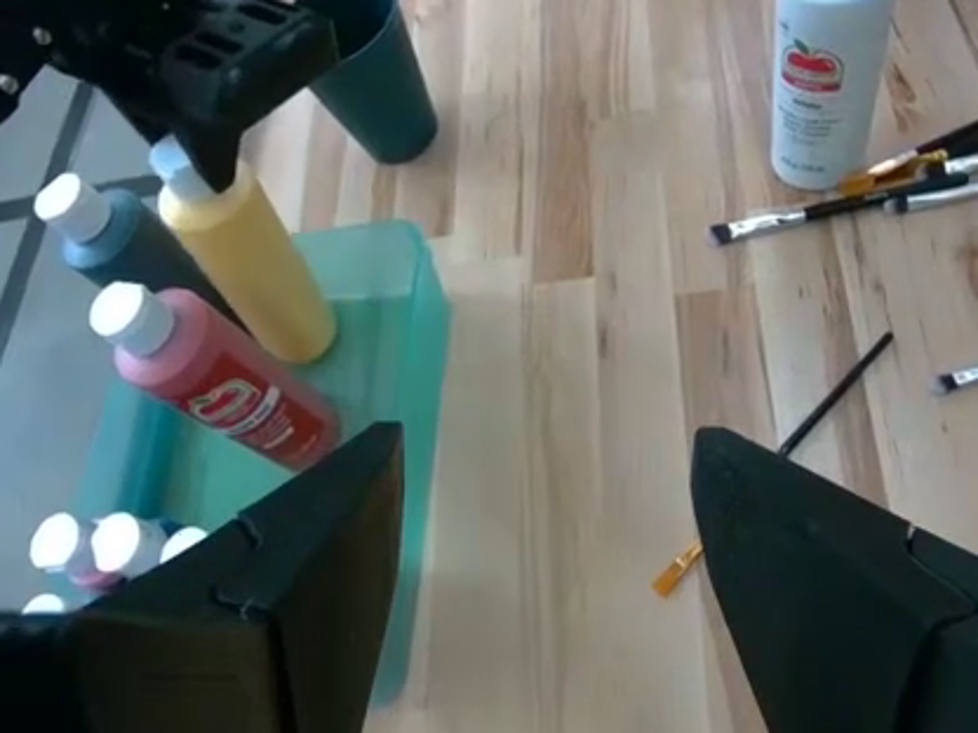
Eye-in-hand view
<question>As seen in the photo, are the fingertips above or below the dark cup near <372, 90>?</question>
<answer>Below</answer>
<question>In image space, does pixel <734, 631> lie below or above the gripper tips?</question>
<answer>Below</answer>
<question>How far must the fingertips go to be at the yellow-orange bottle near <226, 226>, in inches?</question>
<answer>~11.6 inches</answer>
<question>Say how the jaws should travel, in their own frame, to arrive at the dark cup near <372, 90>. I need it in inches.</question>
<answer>Left by 3.1 inches; up by 1.6 inches; forward by 15.4 inches</answer>
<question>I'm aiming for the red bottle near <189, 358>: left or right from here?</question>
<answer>Left</answer>
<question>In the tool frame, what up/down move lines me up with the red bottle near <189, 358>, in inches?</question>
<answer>Down by 2.6 inches</answer>
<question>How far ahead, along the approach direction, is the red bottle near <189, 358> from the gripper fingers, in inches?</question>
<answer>~8.4 inches</answer>
